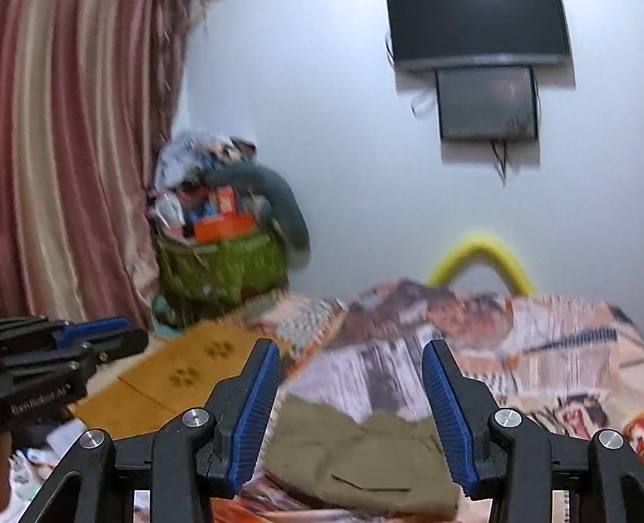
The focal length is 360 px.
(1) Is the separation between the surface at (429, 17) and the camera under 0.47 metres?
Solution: No.
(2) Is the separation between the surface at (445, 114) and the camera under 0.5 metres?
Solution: No.
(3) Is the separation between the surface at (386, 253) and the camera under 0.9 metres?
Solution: No.
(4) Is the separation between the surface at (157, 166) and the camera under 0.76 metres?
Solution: No.
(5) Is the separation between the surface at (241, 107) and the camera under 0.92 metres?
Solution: No.
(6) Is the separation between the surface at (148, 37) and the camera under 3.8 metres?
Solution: Yes.
